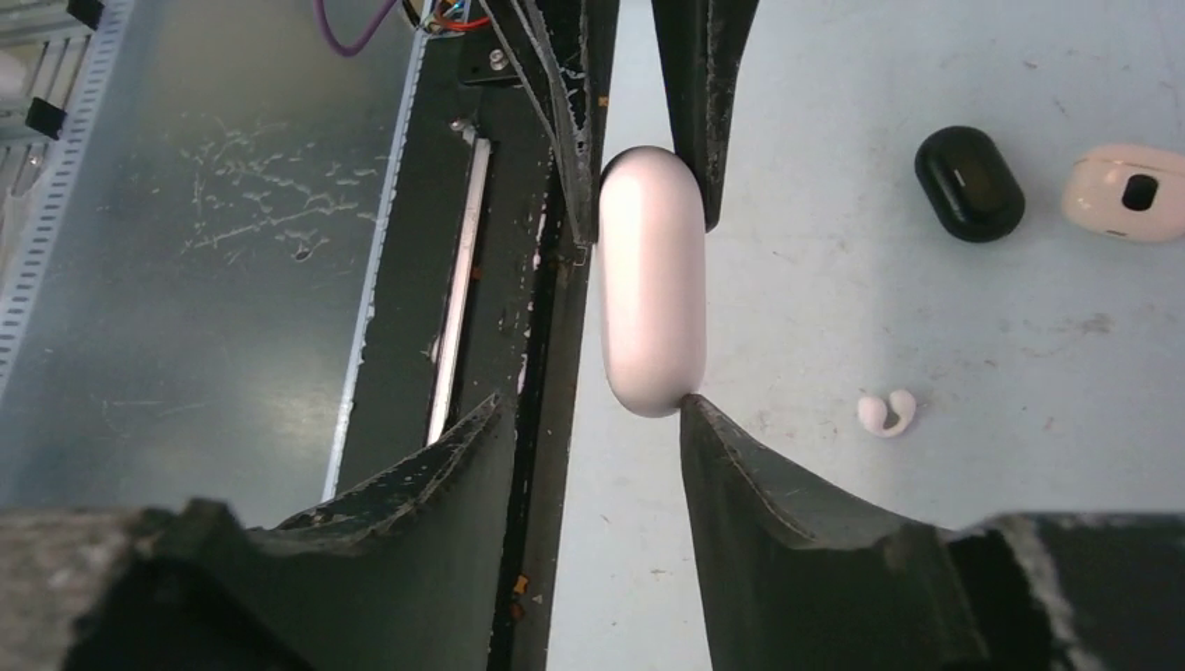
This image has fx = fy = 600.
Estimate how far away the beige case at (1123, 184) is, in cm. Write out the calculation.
True span ≈ 4.5 cm
Edge pixels: (1123, 146), (1123, 236)
Apparent span = 236 - 146 = 90 px
Depth = focal length × true span / apparent span = 600 × 4.5 / 90 = 30.0 cm
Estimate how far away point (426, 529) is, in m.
0.077
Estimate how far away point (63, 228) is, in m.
0.526
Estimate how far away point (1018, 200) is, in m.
0.300
